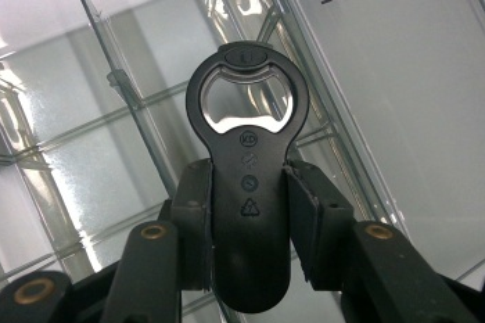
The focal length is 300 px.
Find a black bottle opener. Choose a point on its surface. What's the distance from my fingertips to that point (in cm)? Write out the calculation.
Where the fingertips would meet: pixel (247, 183), depth ≈ 11.2 cm
Black bottle opener: pixel (247, 147), depth ≈ 9.0 cm
Ahead = object depth - fingertip depth = 9.0 - 11.2 = -2.2 cm
Right of the fingertips ≈ -0.2 cm
Down from the fingertips ≈ -1.2 cm
Distance = √(ahead² + right² + down²) = √((-2.2)² + (-0.2)² + (-1.2)²) = 2.5 cm
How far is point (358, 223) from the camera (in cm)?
7.2
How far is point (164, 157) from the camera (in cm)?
14.3
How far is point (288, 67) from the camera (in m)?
0.10
